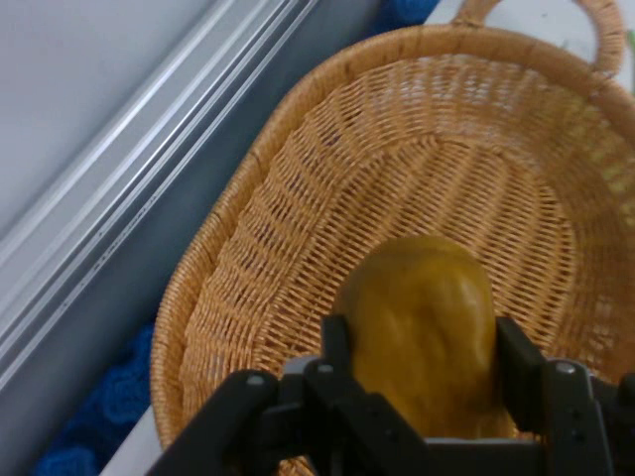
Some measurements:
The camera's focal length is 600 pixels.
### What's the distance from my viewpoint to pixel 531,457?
10.8 cm

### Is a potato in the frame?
yes

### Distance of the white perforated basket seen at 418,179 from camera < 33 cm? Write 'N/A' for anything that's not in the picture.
N/A

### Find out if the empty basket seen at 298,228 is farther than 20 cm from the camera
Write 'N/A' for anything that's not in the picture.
yes

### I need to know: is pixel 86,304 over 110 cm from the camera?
no

